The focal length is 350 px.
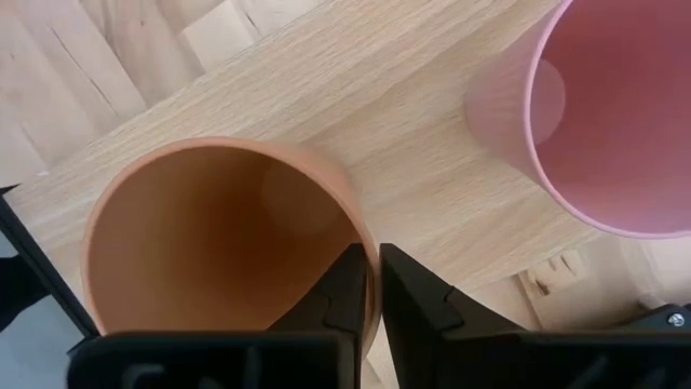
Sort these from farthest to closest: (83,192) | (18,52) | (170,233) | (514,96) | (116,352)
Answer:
(18,52), (83,192), (170,233), (514,96), (116,352)

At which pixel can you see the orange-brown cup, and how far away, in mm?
(217, 243), 153 mm

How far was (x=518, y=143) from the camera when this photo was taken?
0.348ft

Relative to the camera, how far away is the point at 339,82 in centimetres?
20.2

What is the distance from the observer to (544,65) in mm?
189

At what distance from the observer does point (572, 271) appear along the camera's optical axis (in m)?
0.262

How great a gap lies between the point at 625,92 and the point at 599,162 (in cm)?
3.3

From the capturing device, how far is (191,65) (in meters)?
0.245

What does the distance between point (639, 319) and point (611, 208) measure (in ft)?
0.628

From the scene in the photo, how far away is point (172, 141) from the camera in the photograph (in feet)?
0.710

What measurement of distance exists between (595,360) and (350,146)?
0.600ft

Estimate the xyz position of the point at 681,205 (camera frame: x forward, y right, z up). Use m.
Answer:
(0.110, 0.107, -0.002)

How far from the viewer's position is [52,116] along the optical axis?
0.260 m

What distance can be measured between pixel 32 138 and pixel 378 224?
10.64 inches

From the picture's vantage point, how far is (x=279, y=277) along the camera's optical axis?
0.164m

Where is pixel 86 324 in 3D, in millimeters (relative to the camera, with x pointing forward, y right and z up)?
(296, -220, -108)

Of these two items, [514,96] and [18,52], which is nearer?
[514,96]

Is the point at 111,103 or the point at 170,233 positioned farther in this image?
the point at 111,103

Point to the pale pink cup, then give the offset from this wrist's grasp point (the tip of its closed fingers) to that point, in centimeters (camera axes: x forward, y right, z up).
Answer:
(605, 107), offset (5.6, 11.4, 6.2)
